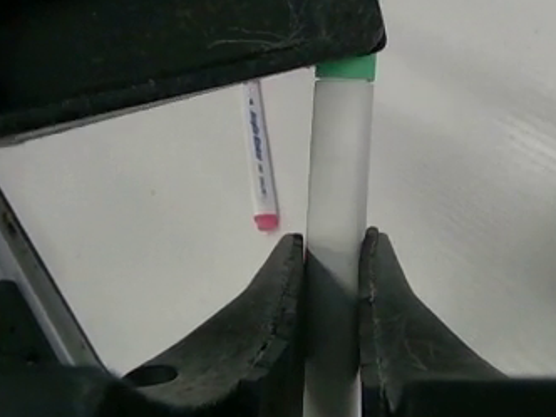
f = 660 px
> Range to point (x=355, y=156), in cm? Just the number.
13.2
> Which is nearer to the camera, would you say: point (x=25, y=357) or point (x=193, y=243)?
point (x=193, y=243)
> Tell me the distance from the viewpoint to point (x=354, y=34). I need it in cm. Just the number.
12.6
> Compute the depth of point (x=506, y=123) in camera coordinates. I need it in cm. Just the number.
28.6
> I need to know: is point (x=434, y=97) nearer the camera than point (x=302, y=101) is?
yes
